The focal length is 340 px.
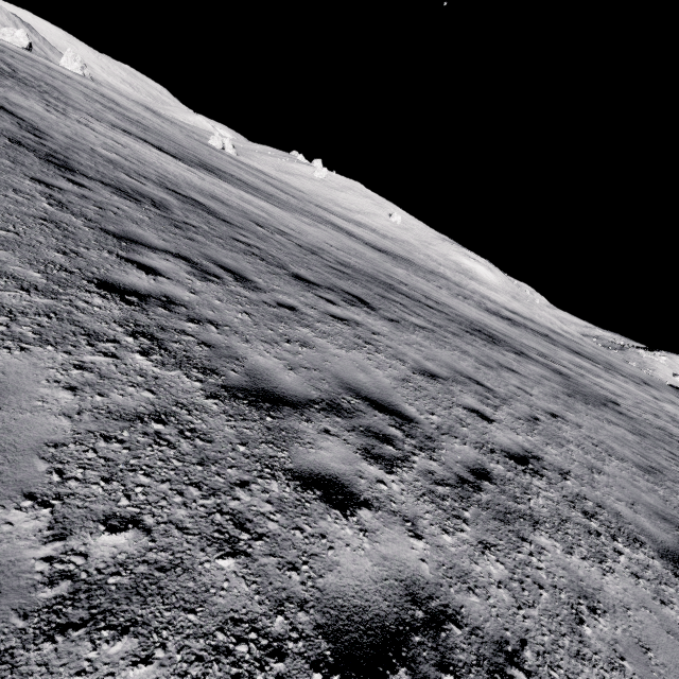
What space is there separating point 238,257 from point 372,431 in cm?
564

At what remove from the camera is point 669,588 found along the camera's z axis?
12.5 feet

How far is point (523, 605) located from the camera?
2.60 metres

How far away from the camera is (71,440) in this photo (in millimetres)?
2047

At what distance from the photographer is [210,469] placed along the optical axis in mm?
2340

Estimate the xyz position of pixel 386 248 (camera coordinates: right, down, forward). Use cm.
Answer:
(625, -1201, 4494)

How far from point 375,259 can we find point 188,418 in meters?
22.3

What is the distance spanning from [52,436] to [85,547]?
76 centimetres

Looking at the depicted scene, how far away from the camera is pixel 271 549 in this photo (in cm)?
204

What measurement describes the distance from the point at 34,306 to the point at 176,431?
6.03 feet

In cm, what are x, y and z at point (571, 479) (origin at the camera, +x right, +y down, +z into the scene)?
(362, 218, 530)

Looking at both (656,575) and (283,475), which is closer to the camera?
(283,475)

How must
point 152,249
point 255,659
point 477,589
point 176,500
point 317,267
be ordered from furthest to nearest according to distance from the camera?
point 317,267 → point 152,249 → point 477,589 → point 176,500 → point 255,659

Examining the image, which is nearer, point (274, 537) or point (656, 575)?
point (274, 537)

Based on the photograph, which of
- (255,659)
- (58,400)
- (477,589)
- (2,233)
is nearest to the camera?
(255,659)

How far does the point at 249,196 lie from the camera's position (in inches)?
874

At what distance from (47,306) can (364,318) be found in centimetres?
604

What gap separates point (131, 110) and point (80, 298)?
62.7 m

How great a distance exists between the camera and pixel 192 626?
1.54 meters

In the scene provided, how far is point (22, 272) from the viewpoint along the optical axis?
3354 mm

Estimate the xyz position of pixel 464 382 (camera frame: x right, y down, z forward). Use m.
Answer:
(2.67, 0.92, 7.28)

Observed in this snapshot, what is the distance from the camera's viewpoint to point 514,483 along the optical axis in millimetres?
4301

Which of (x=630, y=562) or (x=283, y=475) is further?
(x=630, y=562)
